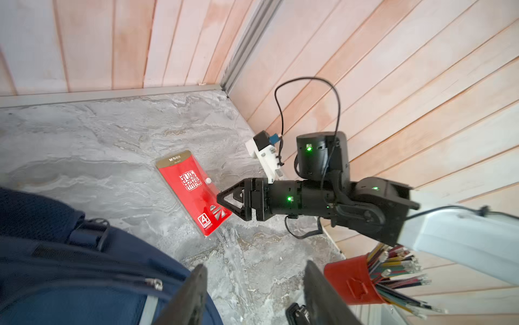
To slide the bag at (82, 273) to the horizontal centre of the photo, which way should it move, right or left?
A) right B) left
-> A
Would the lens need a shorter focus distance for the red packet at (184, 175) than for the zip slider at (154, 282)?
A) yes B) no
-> B
